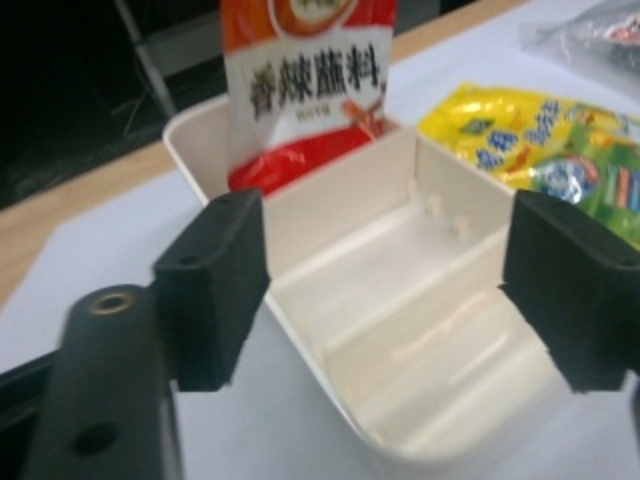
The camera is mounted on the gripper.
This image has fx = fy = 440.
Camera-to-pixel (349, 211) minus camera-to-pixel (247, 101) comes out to six centimetres.
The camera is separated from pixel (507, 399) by twenty centimetres.
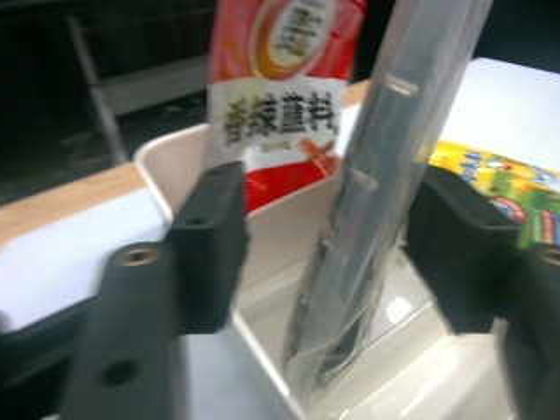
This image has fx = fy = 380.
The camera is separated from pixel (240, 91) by twenty centimetres.
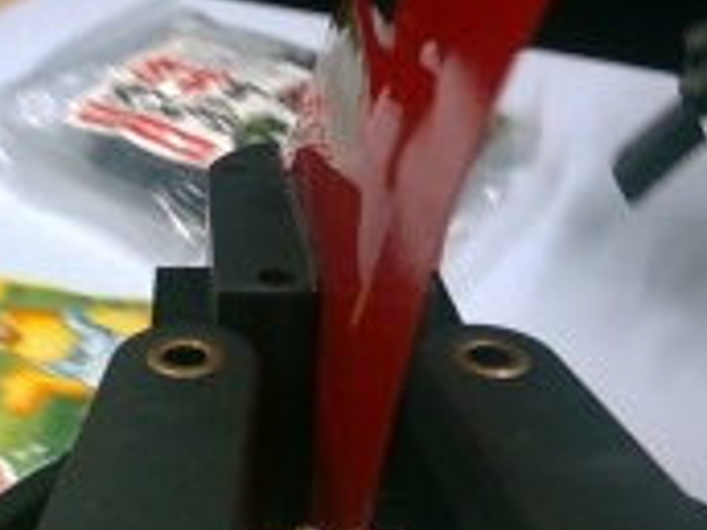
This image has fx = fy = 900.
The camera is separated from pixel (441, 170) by six centimetres.
